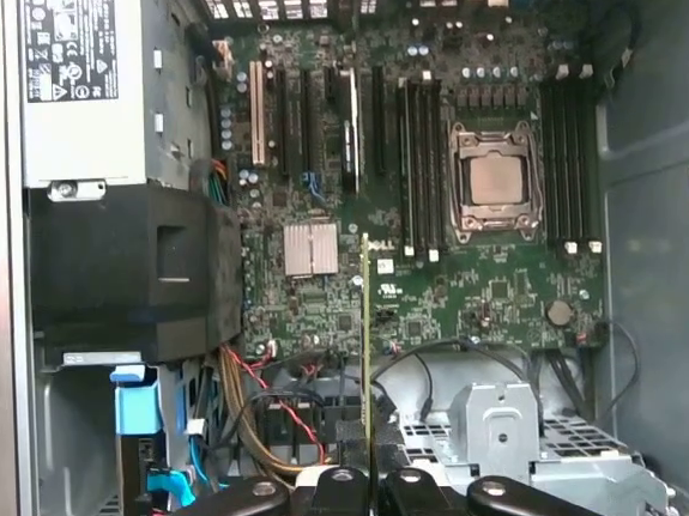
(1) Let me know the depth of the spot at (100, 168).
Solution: 26 centimetres.
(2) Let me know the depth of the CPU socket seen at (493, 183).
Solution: 40 centimetres.
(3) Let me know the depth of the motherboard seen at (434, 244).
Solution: 40 centimetres.
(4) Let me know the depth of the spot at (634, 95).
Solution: 36 centimetres.
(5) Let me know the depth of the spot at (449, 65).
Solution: 41 centimetres.
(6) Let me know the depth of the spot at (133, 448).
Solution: 26 centimetres.
